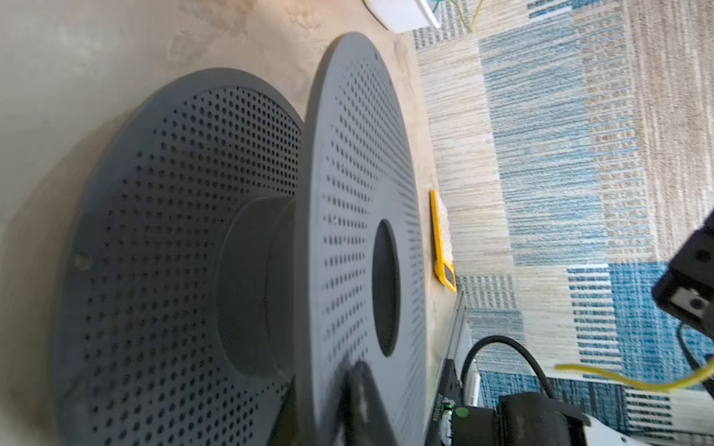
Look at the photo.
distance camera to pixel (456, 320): 654 mm
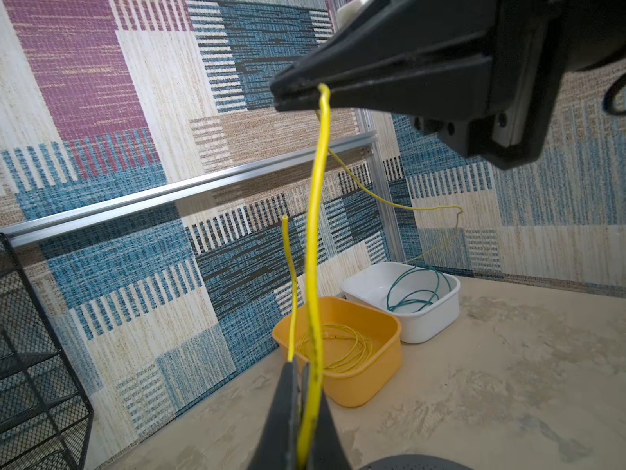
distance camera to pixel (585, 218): 503 mm
